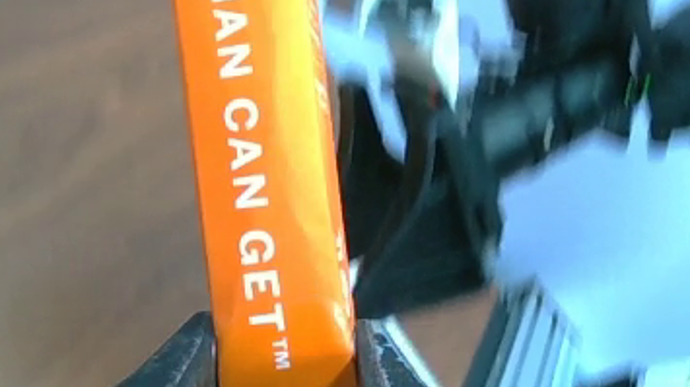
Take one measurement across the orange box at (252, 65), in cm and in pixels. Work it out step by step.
True size ~ 2.4 cm
Edges: (184, 74), (323, 57)
Size in the image = sqrt((323 - 184)**2 + (74 - 57)**2) = 140 px
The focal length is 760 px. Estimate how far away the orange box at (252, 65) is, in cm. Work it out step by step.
Distance from the camera = focal length * true size / size in the image = 760 * 2.4 / 140 = 13.0 cm
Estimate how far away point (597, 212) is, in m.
0.832
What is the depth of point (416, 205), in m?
0.359
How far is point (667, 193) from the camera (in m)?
0.795
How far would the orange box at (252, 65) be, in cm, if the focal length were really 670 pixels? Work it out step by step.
Distance from the camera = focal length * true size / size in the image = 670 * 2.4 / 140 = 11.5 cm
